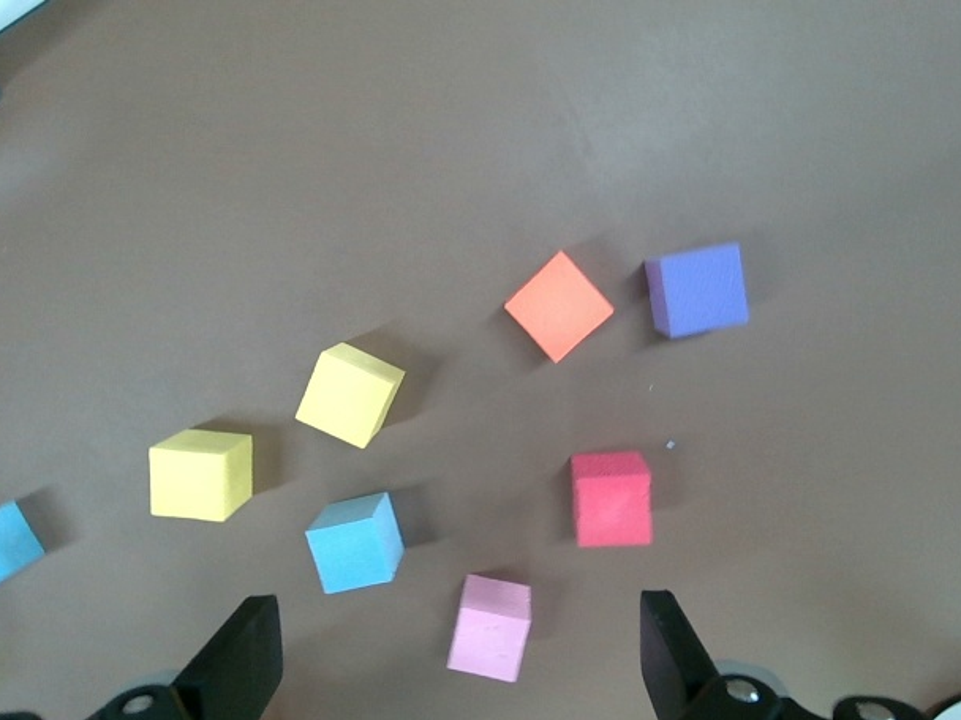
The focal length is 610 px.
After a vertical cut through the gripper's center, which piece, right or left, should I keep to get rid of the light blue block at (356, 540)? Answer: Right.
If the photo is rotated 180 degrees, on which side of the light blue block at (356, 540) does the pink block at (612, 482) appear, left or right? Answer: Left.
